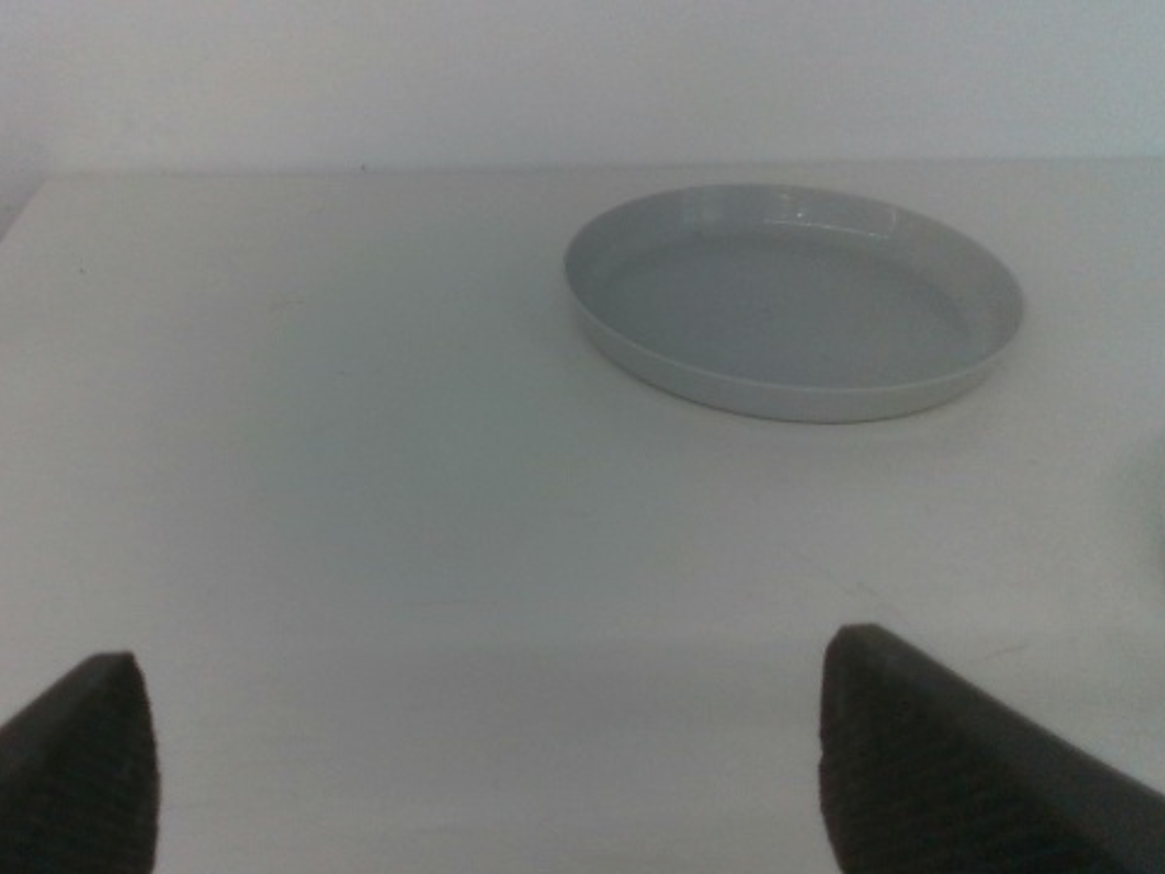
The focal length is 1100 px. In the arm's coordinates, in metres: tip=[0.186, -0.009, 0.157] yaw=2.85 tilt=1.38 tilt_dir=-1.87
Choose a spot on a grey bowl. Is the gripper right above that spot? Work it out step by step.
Grey bowl: pixel (794, 297)
Spot straight below the gripper: below the image
Gap right in the image ≈ 0.149 m
Gap up in the image ≈ 0.359 m
Image right, in the arm's axes = (cos(yaw), sin(yaw)) = (cos(2.85), sin(2.85)) = (-0.958, 0.287)
Image up, in the arm's axes = (-sin(yaw), cos(yaw)) = (-0.287, -0.958)
Move = gap right × image right + gap up × image up = 0.149 × (-0.958, 0.287) + 0.359 × (-0.287, -0.958) = (-0.246, -0.301) m
Target = tip + move = (0.186, -0.009) + (-0.246, -0.301) = (-0.060, -0.310) m
Length of the move = √((-0.246)² + (-0.301)²) = 0.389 m
Lined up (within 0.02 m)? 0.389 ≥ 0.02, so no
